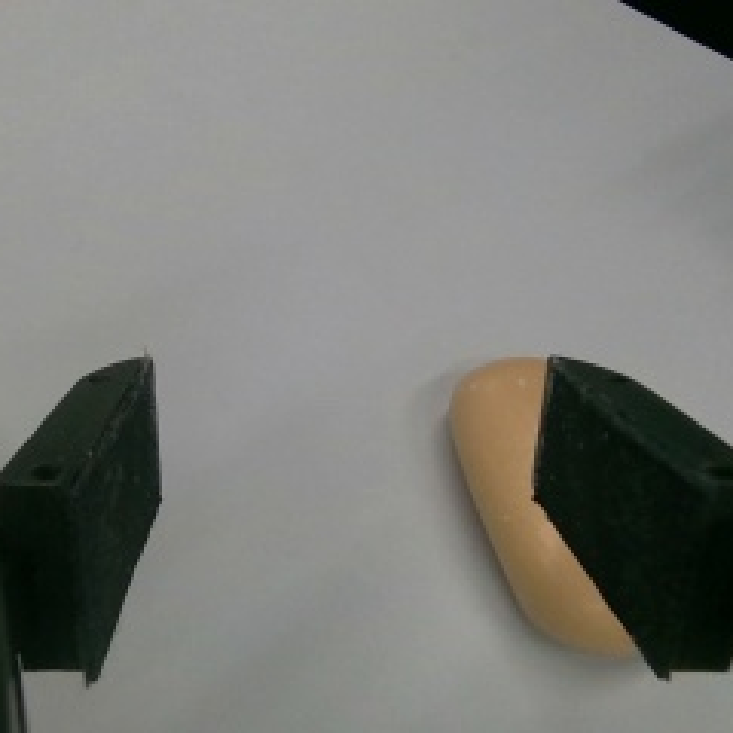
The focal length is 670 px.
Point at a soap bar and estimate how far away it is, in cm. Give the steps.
Position in the image: (496, 407)
Opposite edges: (487, 364), (576, 647)
Apparent span = sqrt((576 - 487)^2 + (647 - 364)^2) = 297 px
Physical span: about 8.4 cm
Depth = focal length * physical span / apparent span = 670 * 8.4 / 297 = 18.9 cm
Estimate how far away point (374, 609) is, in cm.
17.9
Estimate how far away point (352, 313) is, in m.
0.244
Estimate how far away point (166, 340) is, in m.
0.227
